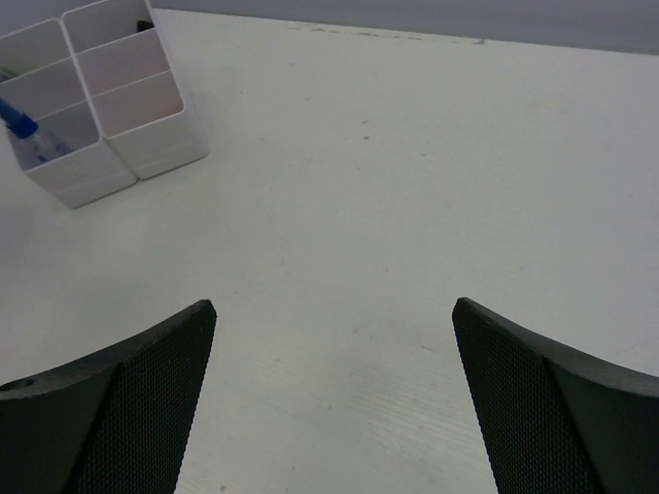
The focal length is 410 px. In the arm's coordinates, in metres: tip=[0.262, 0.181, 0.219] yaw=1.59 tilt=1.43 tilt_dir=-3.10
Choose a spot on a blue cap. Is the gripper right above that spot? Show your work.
Blue cap: pixel (22, 126)
Where the gripper would land: (379, 409)
Offset right in the picture ≈ -0.345 m
Offset up in the picture ≈ 0.267 m
Picture right, in the arm's axes = (cos(yaw), sin(yaw)) = (cos(1.59), sin(1.59)) = (-0.019, 1.000)
Picture up, in the arm's axes = (-sin(yaw), cos(yaw)) = (-1.000, -0.019)
Move = offset right × picture right + offset up × picture up = -0.345 × (-0.019, 1.000) + 0.267 × (-1.000, -0.019) = (-0.260, -0.350) m
Goal = tip + move = (0.262, 0.181) + (-0.260, -0.350) = (0.002, -0.169) m
Distance to move = √((-0.260)² + (-0.350)²) = 0.436 m
Lined up (within 0.02 m)? 0.436 ≥ 0.02, so no
